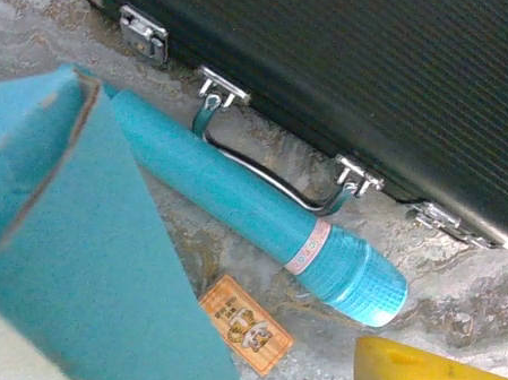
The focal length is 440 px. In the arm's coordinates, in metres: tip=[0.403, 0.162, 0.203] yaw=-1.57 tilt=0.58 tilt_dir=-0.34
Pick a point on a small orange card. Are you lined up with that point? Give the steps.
Small orange card: pixel (246, 325)
Where the gripper would land: (221, 283)
Error right in the image ≈ 0.014 m
Error up in the image ≈ -0.025 m
Image right, in the arm's axes = (cos(yaw), sin(yaw)) = (cos(-1.57), sin(-1.57)) = (0.001, -1.000)
Image up, in the arm's axes = (-sin(yaw), cos(yaw)) = (1.000, 0.001)
Move = error right × image right + error up × image up = 0.014 × (0.001, -1.000) + (-0.025) × (1.000, 0.001) = (-0.025, -0.014) m
New position = tip + move = (0.403, 0.162) + (-0.025, -0.014) = (0.378, 0.148) m
Length of the move = √((-0.025)² + (-0.014)²) = 0.029 m
Lined up (within 0.02 m)? 0.029 ≥ 0.02, so no
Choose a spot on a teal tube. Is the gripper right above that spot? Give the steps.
Teal tube: pixel (256, 210)
Where the gripper would land: (221, 283)
Error right in the image ≈ 0.018 m
Error up in the image ≈ 0.041 m
Image right, in the arm's axes = (cos(yaw), sin(yaw)) = (cos(-1.57), sin(-1.57)) = (0.001, -1.000)
Image up, in the arm's axes = (-sin(yaw), cos(yaw)) = (1.000, 0.001)
Move = error right × image right + error up × image up = 0.018 × (0.001, -1.000) + 0.041 × (1.000, 0.001) = (0.041, -0.018) m
New position = tip + move = (0.403, 0.162) + (0.041, -0.018) = (0.444, 0.144) m
Length of the move = √(0.041² + (-0.018)²) = 0.045 m
Lined up (within 0.02 m)? 0.045 ≥ 0.02, so no
